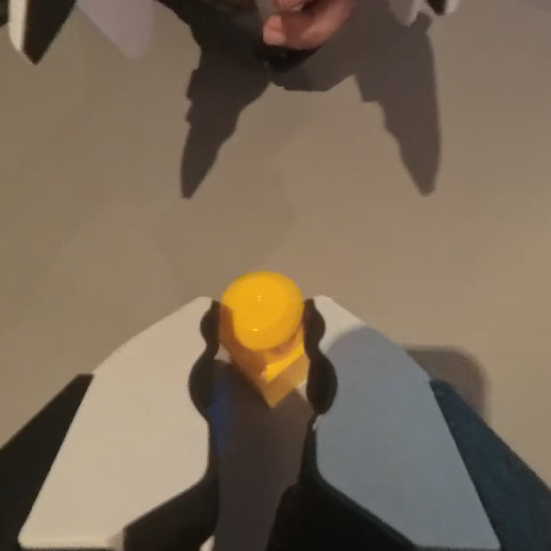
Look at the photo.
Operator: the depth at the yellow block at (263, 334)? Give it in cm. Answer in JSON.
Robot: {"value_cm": 12.9}
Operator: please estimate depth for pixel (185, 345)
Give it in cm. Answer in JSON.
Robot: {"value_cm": 10.1}
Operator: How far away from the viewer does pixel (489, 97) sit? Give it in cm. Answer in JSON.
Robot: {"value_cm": 23.9}
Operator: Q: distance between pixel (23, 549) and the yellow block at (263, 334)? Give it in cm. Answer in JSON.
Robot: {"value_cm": 8.3}
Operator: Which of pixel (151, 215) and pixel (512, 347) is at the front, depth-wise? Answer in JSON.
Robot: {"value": "pixel (512, 347)"}
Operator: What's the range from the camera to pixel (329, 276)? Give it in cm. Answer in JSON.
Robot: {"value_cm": 20.0}
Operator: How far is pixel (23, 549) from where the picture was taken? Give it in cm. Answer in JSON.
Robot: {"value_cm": 5.5}
